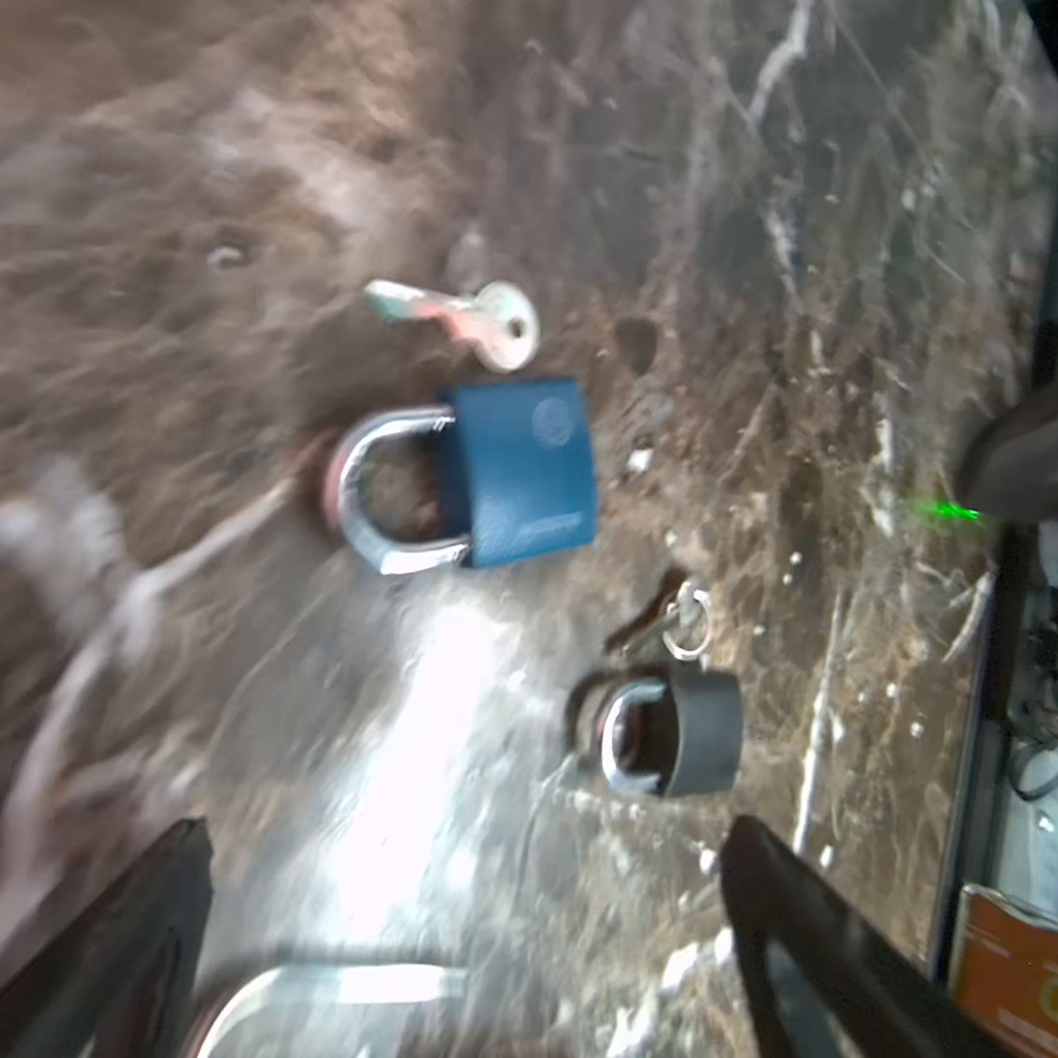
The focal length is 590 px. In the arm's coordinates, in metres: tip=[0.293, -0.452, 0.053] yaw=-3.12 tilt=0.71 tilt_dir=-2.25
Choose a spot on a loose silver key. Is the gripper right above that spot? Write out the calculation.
Loose silver key: pixel (456, 316)
Spot straight below the gripper: (370, 775)
Offset right in the image ≈ 0.019 m
Offset up in the image ≈ 0.096 m
Image right, in the arm's axes = (cos(yaw), sin(yaw)) = (cos(-3.12), sin(-3.12)) = (-1.000, -0.022)
Image up, in the arm's axes = (-sin(yaw), cos(yaw)) = (0.022, -1.000)
Move = offset right × image right + offset up × image up = 0.019 × (-1.000, -0.022) + 0.096 × (0.022, -1.000) = (-0.017, -0.096) m
Target = tip + move = (0.293, -0.452) + (-0.017, -0.096) = (0.276, -0.548) m
Distance to move = √((-0.017)² + (-0.096)²) = 0.097 m
Lined up (within 0.02 m)? 0.097 ≥ 0.02, so no
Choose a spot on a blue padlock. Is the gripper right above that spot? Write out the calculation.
Blue padlock: pixel (525, 477)
Spot straight below the gripper: (370, 775)
Offset right in the image ≈ 0.028 m
Offset up in the image ≈ 0.059 m
Image right, in the arm's axes = (cos(yaw), sin(yaw)) = (cos(-3.12), sin(-3.12)) = (-1.000, -0.022)
Image up, in the arm's axes = (-sin(yaw), cos(yaw)) = (0.022, -1.000)
Move = offset right × image right + offset up × image up = 0.028 × (-1.000, -0.022) + 0.059 × (0.022, -1.000) = (-0.027, -0.060) m
Target = tip + move = (0.293, -0.452) + (-0.027, -0.060) = (0.266, -0.512) m
Distance to move = √((-0.027)² + (-0.060)²) = 0.066 m
Lined up (within 0.02 m)? 0.066 ≥ 0.02, so no
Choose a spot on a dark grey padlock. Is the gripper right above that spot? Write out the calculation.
Dark grey padlock: pixel (685, 733)
Spot straight below the gripper: (370, 775)
Offset right in the image ≈ 0.082 m
Offset up in the image ≈ 0.000 m
Image right, in the arm's axes = (cos(yaw), sin(yaw)) = (cos(-3.12), sin(-3.12)) = (-1.000, -0.022)
Image up, in the arm's axes = (-sin(yaw), cos(yaw)) = (0.022, -1.000)
Move = offset right × image right + offset up × image up = 0.082 × (-1.000, -0.022) + 0.000 × (0.022, -1.000) = (-0.082, -0.002) m
Target = tip + move = (0.293, -0.452) + (-0.082, -0.002) = (0.211, -0.454) m
Distance to move = √((-0.082)² + (-0.002)²) = 0.082 m
Lined up (within 0.02 m)? 0.082 ≥ 0.02, so no
